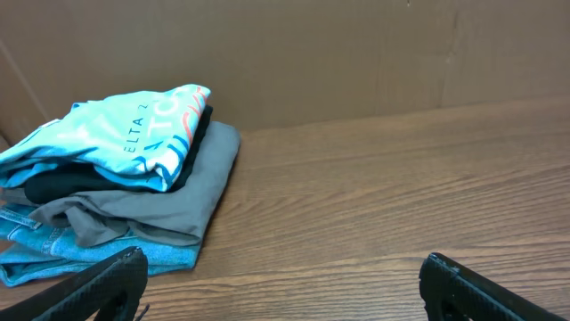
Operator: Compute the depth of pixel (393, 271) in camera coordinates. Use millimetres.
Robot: 285 mm.
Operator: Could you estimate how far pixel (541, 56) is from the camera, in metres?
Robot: The depth is 0.590 m.
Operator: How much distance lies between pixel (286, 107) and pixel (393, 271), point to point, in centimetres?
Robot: They're about 39.9 cm apart.
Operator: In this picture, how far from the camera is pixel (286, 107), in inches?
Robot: Approximately 23.6 in.
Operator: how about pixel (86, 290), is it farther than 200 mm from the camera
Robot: no
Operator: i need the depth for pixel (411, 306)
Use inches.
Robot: Looks like 10.0 in.
